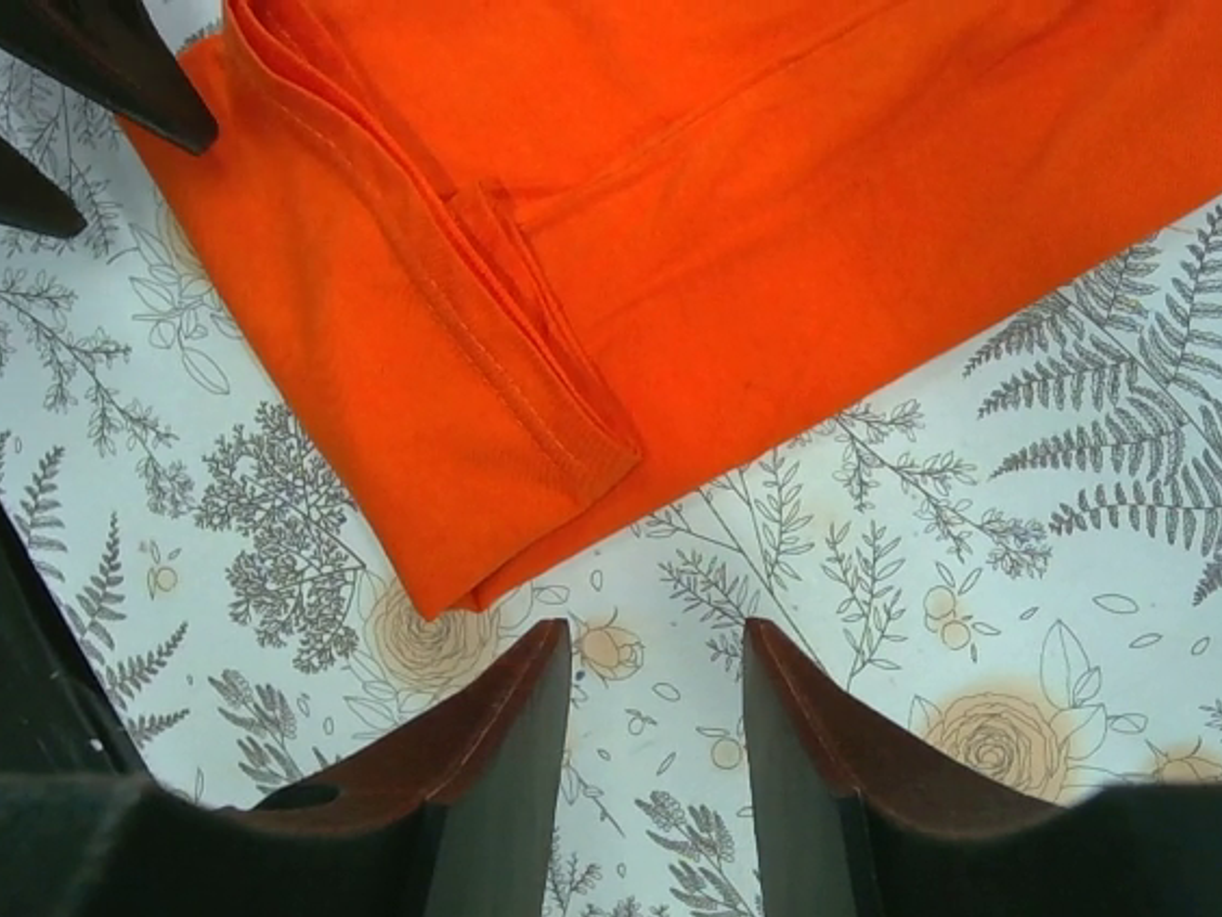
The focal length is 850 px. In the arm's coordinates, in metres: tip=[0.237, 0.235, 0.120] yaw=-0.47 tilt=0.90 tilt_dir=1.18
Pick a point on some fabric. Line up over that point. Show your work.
Fabric: at (553, 254)
Where the gripper would land: (692, 601)
Gap right in the image ≈ -0.040 m
Gap up in the image ≈ 0.101 m
Image right, in the arm's axes = (cos(yaw), sin(yaw)) = (cos(-0.47), sin(-0.47)) = (0.892, -0.453)
Image up, in the arm's axes = (-sin(yaw), cos(yaw)) = (0.453, 0.892)
Move = gap right · image right + gap up · image up = -0.040 · (0.892, -0.453) + 0.101 · (0.453, 0.892) = (0.010, 0.108) m
New position = tip + move = (0.237, 0.235) + (0.010, 0.108) = (0.247, 0.343) m
Distance to move = √(0.010² + 0.108²) = 0.108 m
Lined up before moving (within 0.02 m)? 0.108 ≥ 0.02, so no
